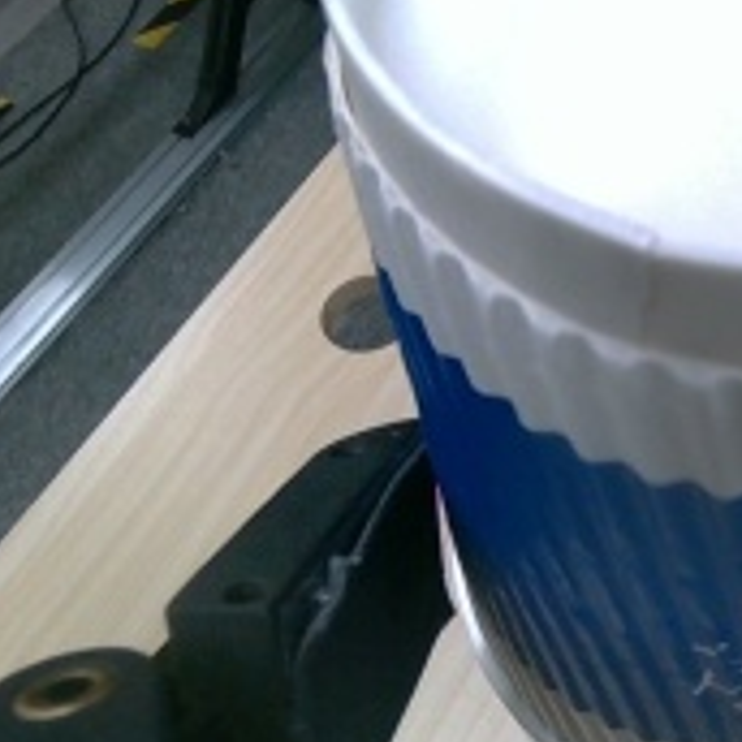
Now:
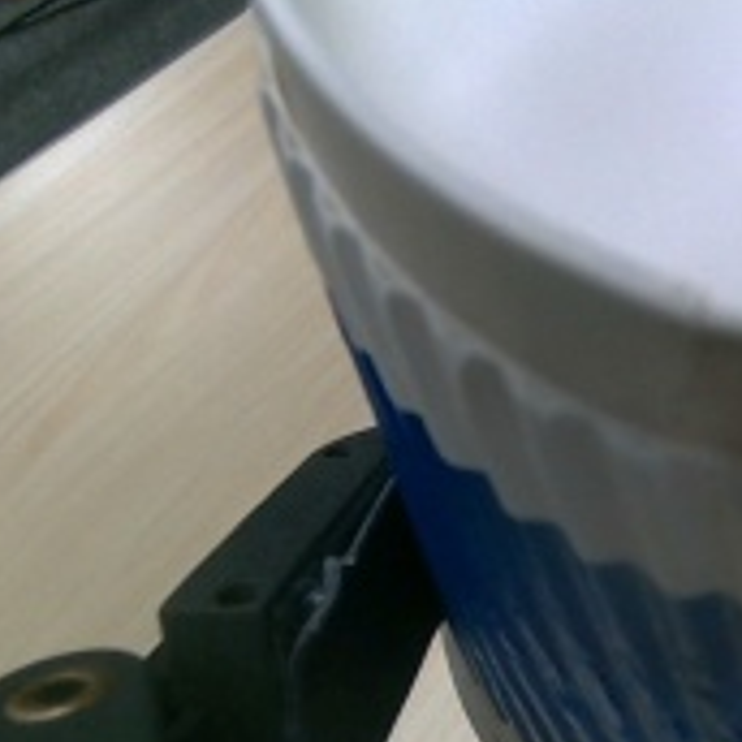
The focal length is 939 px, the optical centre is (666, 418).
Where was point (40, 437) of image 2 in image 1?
out of view
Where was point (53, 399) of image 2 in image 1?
out of view
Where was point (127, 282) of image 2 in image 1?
hidden
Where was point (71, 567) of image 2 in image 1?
out of view
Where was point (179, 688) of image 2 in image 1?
on the gripper
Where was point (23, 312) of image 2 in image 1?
out of view
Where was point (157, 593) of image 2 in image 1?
out of view
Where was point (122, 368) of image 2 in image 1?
out of view
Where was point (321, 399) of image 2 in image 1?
out of view
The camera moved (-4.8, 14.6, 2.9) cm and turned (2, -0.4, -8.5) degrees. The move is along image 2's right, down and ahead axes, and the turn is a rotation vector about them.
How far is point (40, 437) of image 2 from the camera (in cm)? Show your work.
Same point in image 1: out of view, so can't triangulate
Depth ≈ 33.5 cm
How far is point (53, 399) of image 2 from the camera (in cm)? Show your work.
Same point in image 1: out of view, so can't triangulate
Depth ≈ 34.3 cm
